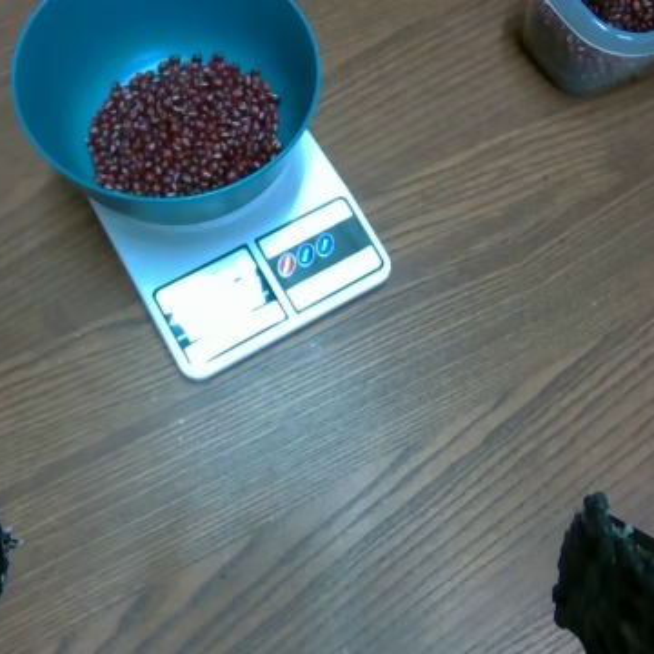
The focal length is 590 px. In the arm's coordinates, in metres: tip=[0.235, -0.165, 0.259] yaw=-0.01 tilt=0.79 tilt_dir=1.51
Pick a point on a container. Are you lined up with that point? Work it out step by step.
Container: pixel (587, 53)
Going straight down, the gripper lands at: (264, 531)
Offset right in the picture ~ 0.211 m
Offset up in the picture ~ 0.310 m
Picture right, in the arm's axes = (cos(yaw), sin(yaw)) = (cos(-0.01), sin(-0.01)) = (1.000, -0.010)
Picture up, in the arm's axes = (-sin(yaw), cos(yaw)) = (0.010, 1.000)
Move = offset right * picture right + offset up * picture up = 0.211 * (1.000, -0.010) + 0.310 * (0.010, 1.000) = (0.214, 0.308) m
Target = tip + move = (0.235, -0.165) + (0.214, 0.308) = (0.449, 0.143) m
Length of the move = sqrt(0.214**2 + 0.308**2) = 0.375 m
Lined up (within 0.02 m)? 0.375 >= 0.02, so no
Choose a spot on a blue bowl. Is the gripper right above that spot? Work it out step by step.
Blue bowl: pixel (95, 42)
Going straight down, the gripper lands at: (264, 531)
Offset right in the picture ~ -0.114 m
Offset up in the picture ~ 0.285 m
Picture right, in the arm's axes = (cos(yaw), sin(yaw)) = (cos(-0.01), sin(-0.01)) = (1.000, -0.010)
Picture up, in the arm's axes = (-sin(yaw), cos(yaw)) = (0.010, 1.000)
Move = offset right * picture right + offset up * picture up = -0.114 * (1.000, -0.010) + 0.285 * (0.010, 1.000) = (-0.111, 0.286) m
Target = tip + move = (0.235, -0.165) + (-0.111, 0.286) = (0.124, 0.121) m
Length of the move = sqrt((-0.111)**2 + 0.286**2) = 0.307 m
Lined up (within 0.02 m)? 0.307 >= 0.02, so no
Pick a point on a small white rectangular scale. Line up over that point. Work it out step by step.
Small white rectangular scale: pixel (240, 275)
Going straight down, the gripper lands at: (264, 531)
Offset right in the picture ~ -0.020 m
Offset up in the picture ~ 0.153 m
Picture right, in the arm's axes = (cos(yaw), sin(yaw)) = (cos(-0.01), sin(-0.01)) = (1.000, -0.010)
Picture up, in the arm's axes = (-sin(yaw), cos(yaw)) = (0.010, 1.000)
Move = offset right * picture right + offset up * picture up = -0.020 * (1.000, -0.010) + 0.153 * (0.010, 1.000) = (-0.018, 0.153) m
Target = tip + move = (0.235, -0.165) + (-0.018, 0.153) = (0.217, -0.012) m
Length of the move = sqrt((-0.018)**2 + 0.153**2) = 0.154 m
Lined up before the move (within 0.02 m)? 0.154 >= 0.02, so no
